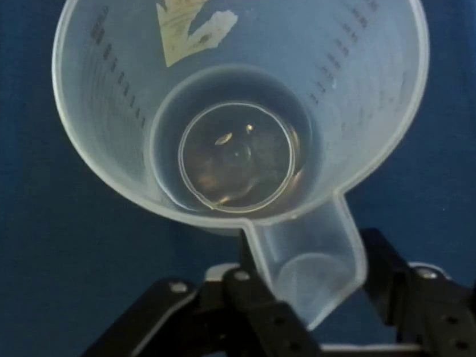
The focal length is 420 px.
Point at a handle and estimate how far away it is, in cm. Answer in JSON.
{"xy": [307, 249], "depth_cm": 14.3}
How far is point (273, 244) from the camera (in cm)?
13.9
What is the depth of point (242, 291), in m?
0.12
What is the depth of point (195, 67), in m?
0.23
